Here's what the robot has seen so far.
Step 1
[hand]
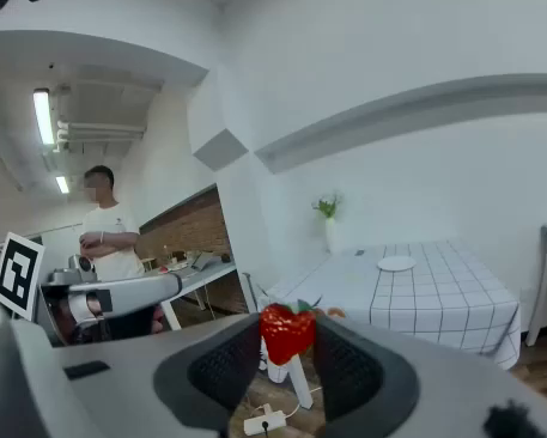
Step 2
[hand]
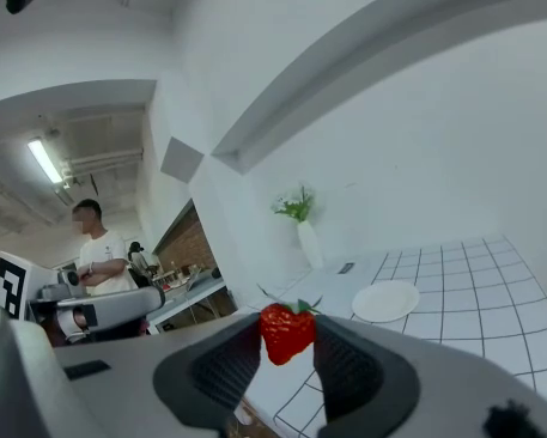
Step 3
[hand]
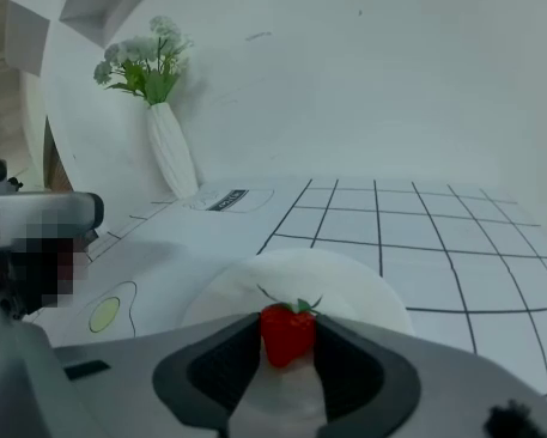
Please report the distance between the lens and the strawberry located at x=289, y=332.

9.5 cm.

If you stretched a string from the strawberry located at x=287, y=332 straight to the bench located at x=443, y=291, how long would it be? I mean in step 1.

55.7 cm.

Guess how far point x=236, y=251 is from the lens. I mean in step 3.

19.7 cm.

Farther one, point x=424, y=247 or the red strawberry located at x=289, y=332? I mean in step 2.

Point x=424, y=247.

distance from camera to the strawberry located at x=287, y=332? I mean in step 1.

9.2 cm.

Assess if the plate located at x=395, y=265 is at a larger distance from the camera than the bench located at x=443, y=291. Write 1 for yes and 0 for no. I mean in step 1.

1

